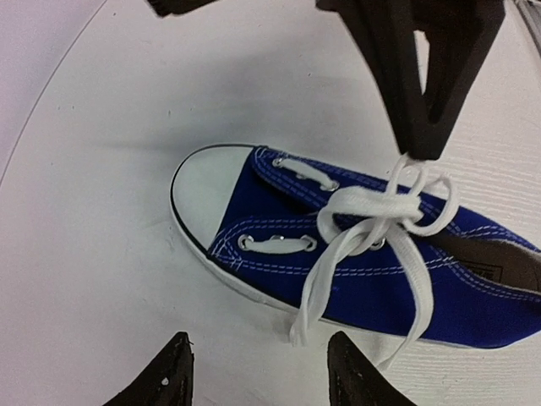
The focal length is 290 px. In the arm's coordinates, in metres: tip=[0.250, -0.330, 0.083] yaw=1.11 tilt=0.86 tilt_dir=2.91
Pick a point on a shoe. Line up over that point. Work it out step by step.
Shoe: pixel (352, 249)
Where the gripper would land: (296, 328)
Gap right in the image ≈ 0.034 m
Gap up in the image ≈ 0.037 m
Image right, in the arm's axes = (cos(yaw), sin(yaw)) = (cos(1.11), sin(1.11)) = (0.445, 0.896)
Image up, in the arm's axes = (-sin(yaw), cos(yaw)) = (-0.896, 0.445)
Move = gap right × image right + gap up × image up = 0.034 × (0.445, 0.896) + 0.037 × (-0.896, 0.445) = (-0.018, 0.047) m
Goal = tip + move = (0.250, -0.330) + (-0.018, 0.047) = (0.232, -0.283) m
Length of the move = √((-0.018)² + 0.047²) = 0.050 m
Lined up to begin with (within 0.02 m)? 0.050 ≥ 0.02, so no
